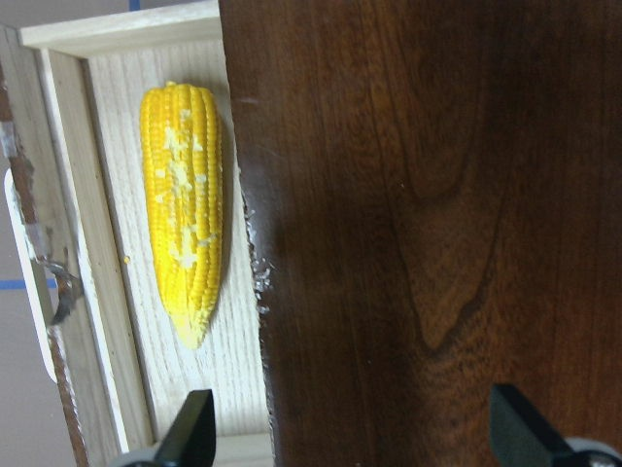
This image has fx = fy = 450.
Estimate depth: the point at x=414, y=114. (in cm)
The point at x=414, y=114 sits about 23.8 centimeters away.
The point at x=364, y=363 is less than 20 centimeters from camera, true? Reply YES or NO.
NO.
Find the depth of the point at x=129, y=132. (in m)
Maybe 0.324 meters.
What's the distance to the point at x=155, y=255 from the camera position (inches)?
Roughly 11.8 inches.
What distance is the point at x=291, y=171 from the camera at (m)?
Around 0.241 meters.
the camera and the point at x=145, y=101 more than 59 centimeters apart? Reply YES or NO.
NO.
